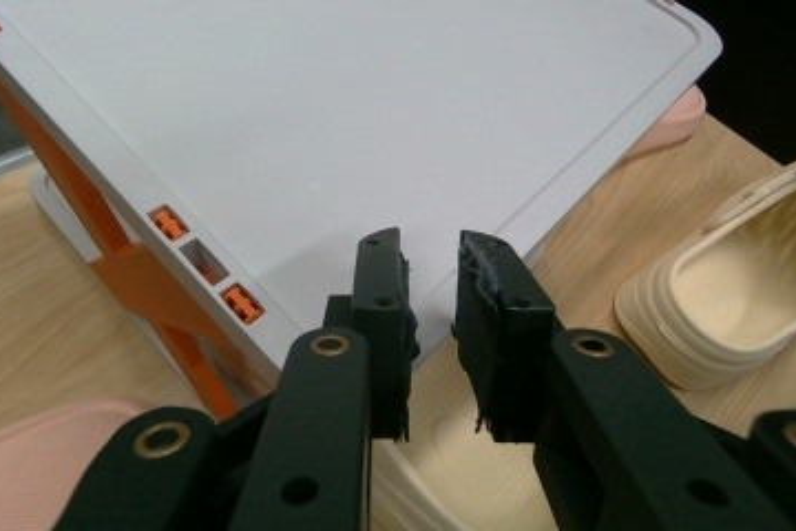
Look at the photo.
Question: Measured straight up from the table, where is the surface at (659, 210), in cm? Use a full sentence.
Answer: Measured up from the table, the surface at (659, 210) is at 0.0 cm.

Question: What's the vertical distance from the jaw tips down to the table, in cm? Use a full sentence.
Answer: The tool tip's height over the table is 17.4 cm.

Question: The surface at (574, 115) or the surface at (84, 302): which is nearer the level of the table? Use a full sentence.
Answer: The one that's lower is the surface at (84, 302).

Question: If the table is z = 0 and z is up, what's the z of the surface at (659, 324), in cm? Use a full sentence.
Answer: The surface at (659, 324) is 3.5 cm above the table.

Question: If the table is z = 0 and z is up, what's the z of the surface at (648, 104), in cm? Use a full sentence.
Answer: Measured up from the table, the surface at (648, 104) is at 16.2 cm.

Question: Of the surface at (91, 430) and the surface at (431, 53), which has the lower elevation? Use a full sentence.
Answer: Of the surface at (91, 430) and the surface at (431, 53), the surface at (91, 430) is lower.

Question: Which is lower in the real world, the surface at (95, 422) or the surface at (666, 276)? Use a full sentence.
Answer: Of the surface at (95, 422) and the surface at (666, 276), the surface at (95, 422) is lower.

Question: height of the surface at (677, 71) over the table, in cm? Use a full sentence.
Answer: Relative to the table, the height of the surface at (677, 71) is 16.4 cm.

